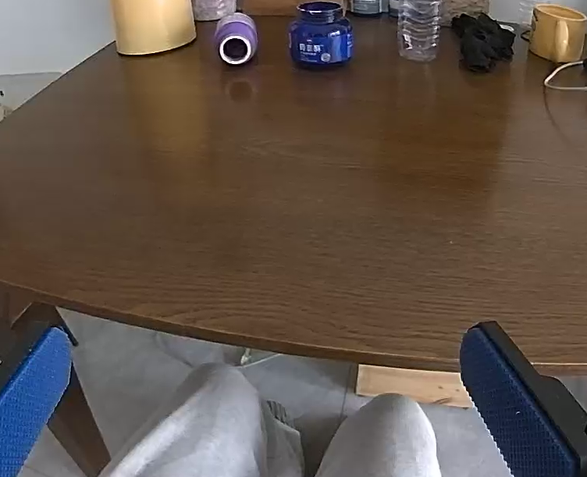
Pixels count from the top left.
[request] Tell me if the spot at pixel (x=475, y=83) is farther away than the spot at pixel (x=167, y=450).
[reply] yes
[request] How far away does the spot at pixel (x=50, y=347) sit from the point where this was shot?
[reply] 9.8cm
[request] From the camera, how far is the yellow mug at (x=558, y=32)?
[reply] 60.0cm
